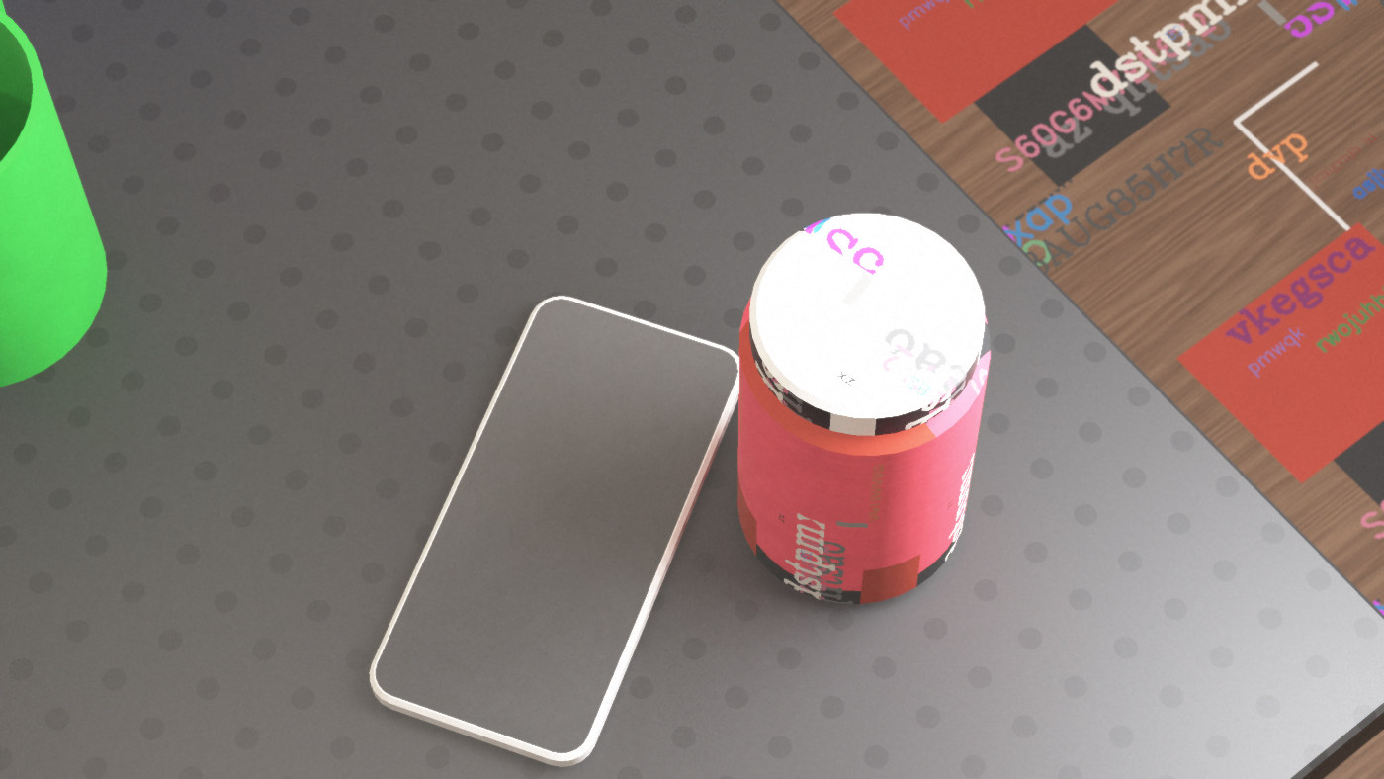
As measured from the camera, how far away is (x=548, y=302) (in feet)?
3.436

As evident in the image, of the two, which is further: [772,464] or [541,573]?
[541,573]

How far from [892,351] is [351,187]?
0.863 feet

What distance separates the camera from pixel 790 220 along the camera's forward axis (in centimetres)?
107.1

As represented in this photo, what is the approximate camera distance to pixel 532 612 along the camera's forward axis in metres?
0.993

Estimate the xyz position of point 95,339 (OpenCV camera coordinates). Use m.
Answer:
(-0.204, -0.017, 1.052)

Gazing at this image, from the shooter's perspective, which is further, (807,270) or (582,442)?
(582,442)

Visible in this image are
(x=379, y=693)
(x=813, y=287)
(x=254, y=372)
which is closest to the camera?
(x=813, y=287)

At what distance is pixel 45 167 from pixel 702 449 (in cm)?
23.2

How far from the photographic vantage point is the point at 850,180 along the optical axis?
1079 millimetres

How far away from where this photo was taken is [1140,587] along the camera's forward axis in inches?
39.55

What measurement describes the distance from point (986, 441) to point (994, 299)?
0.181 feet

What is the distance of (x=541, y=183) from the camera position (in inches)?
42.49

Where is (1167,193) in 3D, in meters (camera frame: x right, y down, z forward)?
(0.286, -0.118, 1.848)

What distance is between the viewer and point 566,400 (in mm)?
1030

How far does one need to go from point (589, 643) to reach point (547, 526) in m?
0.044

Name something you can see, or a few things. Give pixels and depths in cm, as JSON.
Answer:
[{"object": "jar", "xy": [859, 406], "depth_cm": 88.7}]

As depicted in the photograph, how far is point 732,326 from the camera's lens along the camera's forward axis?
1052 mm
